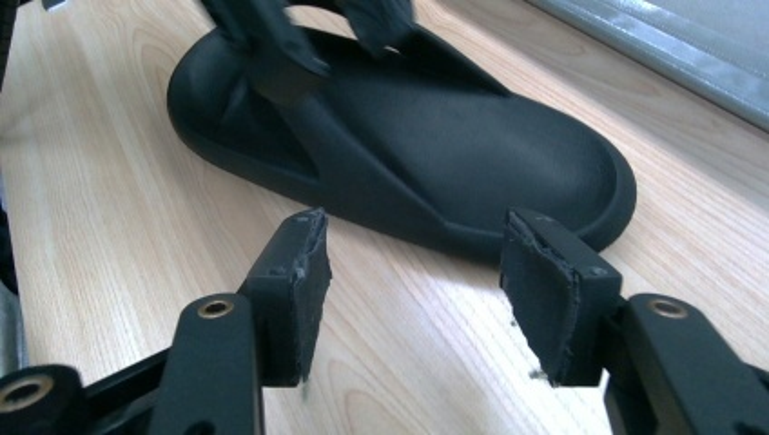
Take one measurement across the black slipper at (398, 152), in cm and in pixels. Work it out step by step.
Actual size: about 10.1 cm
Endpoints: (370, 227), (441, 40)
Size in pixels = sqrt((441 - 370)^2 + (227 - 40)^2) = 200 px
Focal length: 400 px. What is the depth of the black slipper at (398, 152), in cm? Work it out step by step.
Distance from the camera = focal length * actual size / size in pixels = 400 * 10.1 / 200 = 20.2 cm
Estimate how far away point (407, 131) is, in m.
0.192
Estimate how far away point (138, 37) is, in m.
0.329
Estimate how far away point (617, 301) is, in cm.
7.1
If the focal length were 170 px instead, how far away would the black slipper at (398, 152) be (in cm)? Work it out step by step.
Distance from the camera = focal length * actual size / size in pixels = 170 * 10.1 / 200 = 8.6 cm
